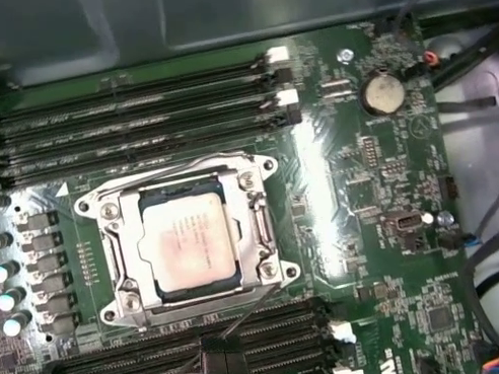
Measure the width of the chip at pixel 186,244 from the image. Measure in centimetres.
approximately 4.4 cm
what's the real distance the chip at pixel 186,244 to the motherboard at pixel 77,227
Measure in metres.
approximately 0.054 m
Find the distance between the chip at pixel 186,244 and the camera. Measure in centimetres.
approximately 19.4 cm
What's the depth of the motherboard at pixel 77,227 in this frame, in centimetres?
approximately 19.9 cm
